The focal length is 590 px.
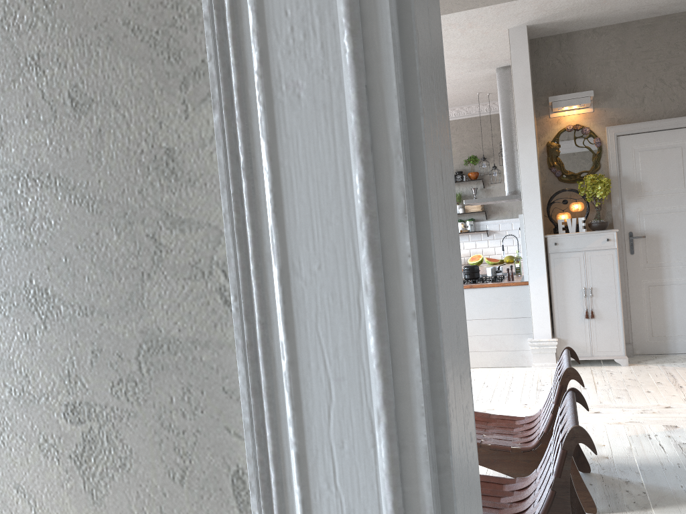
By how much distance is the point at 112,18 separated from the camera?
0.67m

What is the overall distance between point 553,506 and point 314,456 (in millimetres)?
1762

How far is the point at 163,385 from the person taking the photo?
0.67 m

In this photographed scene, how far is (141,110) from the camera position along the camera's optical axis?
66 cm

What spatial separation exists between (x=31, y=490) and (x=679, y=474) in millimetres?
3354

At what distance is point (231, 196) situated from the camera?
61cm

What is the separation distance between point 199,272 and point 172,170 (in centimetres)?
12

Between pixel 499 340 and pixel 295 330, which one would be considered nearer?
pixel 295 330

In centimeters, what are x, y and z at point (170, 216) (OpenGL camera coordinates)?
(-22, 5, -66)

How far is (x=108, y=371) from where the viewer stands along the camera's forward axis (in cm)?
70

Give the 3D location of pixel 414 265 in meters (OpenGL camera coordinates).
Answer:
(0.04, -0.01, -0.56)

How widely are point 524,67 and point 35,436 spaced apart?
5.67 meters

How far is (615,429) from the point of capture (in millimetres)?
3960

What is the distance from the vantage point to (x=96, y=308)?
2.29 feet

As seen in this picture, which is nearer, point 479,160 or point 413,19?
point 413,19

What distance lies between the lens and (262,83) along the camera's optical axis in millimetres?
590

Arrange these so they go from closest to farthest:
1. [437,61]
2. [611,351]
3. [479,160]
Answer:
1. [437,61]
2. [611,351]
3. [479,160]

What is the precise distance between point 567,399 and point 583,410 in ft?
7.27

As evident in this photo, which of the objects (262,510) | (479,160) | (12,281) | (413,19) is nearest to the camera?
(413,19)

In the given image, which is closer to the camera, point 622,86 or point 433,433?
point 433,433

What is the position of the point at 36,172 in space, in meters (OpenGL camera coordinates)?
(-0.40, 0.10, -0.71)

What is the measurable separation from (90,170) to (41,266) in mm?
136

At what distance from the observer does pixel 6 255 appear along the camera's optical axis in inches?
28.9
